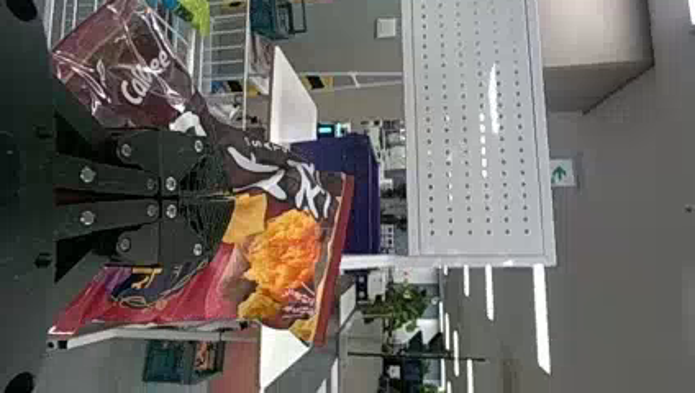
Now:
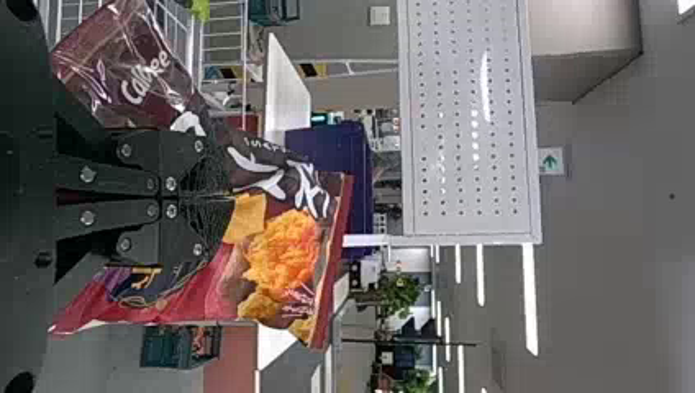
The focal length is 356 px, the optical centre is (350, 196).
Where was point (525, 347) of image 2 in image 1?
[536, 363]
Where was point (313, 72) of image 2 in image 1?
[320, 85]
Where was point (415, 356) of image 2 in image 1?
[423, 370]
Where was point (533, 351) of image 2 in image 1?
[545, 368]
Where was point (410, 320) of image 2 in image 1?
[418, 333]
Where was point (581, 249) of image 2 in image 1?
[593, 264]
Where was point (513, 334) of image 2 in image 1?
[524, 349]
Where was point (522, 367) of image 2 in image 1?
[533, 385]
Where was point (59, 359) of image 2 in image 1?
[61, 372]
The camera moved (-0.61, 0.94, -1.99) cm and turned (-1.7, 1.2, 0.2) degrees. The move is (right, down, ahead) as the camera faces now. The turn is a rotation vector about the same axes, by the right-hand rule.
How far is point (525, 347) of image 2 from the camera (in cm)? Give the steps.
In image 1: (536, 363)
Lens distortion: small
Corrected for the turn = (536, 363) rotated by (1.7, -1.2, -0.2) degrees = (525, 348)
Disparity in y = 348 - 347 = 1 px, too small to triangulate
Estimated depth ≈ 310.7 cm
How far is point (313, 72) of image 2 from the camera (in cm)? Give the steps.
In image 1: (320, 85)
Lens distortion: small
Corrected for the turn = (320, 85) rotated by (1.7, -1.2, -0.2) degrees = (312, 73)
Disparity in x = 312 - 313 = -1 px, too small to triangulate
Estimated depth ≈ 220.7 cm
